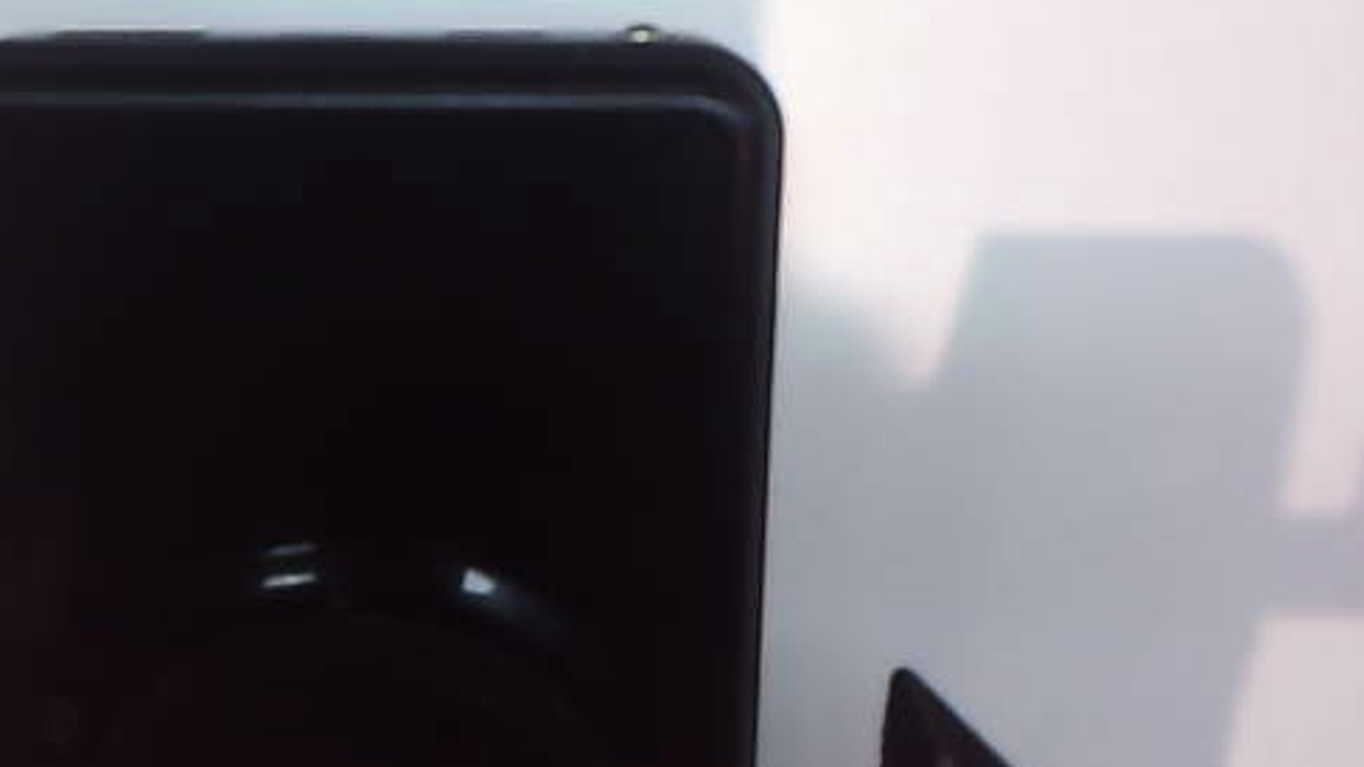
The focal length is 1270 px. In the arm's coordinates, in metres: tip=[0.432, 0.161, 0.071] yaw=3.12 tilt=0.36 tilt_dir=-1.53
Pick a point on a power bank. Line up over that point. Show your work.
Power bank: pixel (343, 398)
Where the gripper would land: (396, 618)
Gap right in the image ≈ -0.004 m
Gap up in the image ≈ 0.019 m
Image right, in the arm's axes = (cos(yaw), sin(yaw)) = (cos(3.12), sin(3.12)) = (-1.000, 0.022)
Image up, in the arm's axes = (-sin(yaw), cos(yaw)) = (-0.022, -1.000)
Move = gap right · image right + gap up · image up = -0.004 · (-1.000, 0.022) + 0.019 · (-0.022, -1.000) = (0.004, -0.019) m
Goal = tip + move = (0.432, 0.161) + (0.004, -0.019) = (0.436, 0.142) m
Distance to move = √(0.004² + (-0.019)²) = 0.019 m
Already lined up (within 0.02 m)? 0.019 < 0.02, so yes
